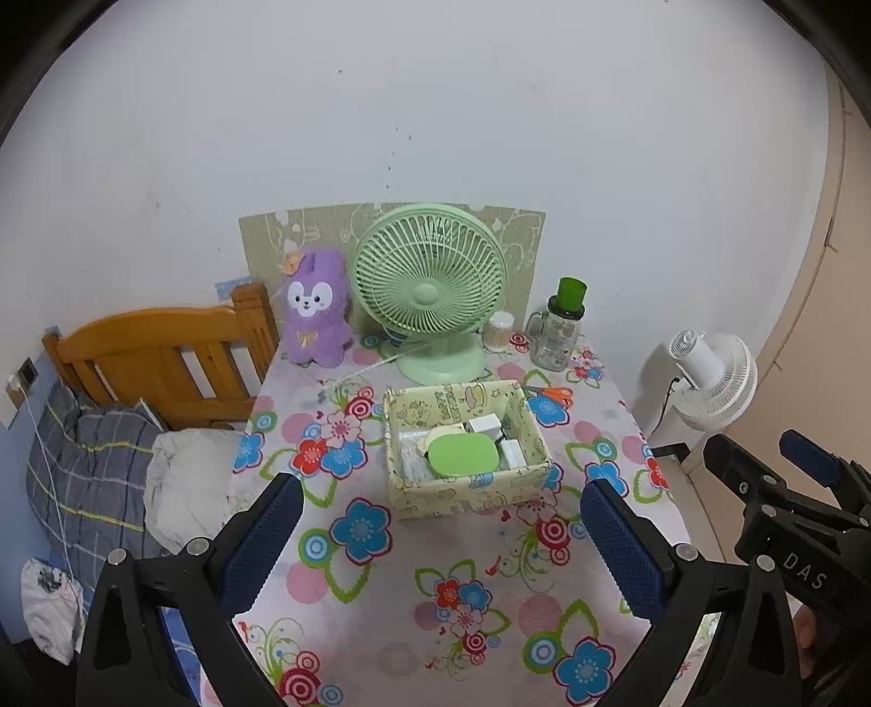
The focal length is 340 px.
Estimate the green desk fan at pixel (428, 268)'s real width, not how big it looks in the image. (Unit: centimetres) 21.5 centimetres
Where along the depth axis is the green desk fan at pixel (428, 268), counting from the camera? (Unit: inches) 15.9 inches
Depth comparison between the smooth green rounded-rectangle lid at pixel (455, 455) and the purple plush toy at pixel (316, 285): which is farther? the purple plush toy
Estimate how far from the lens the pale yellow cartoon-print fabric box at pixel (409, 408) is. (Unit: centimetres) 47.9 centimetres
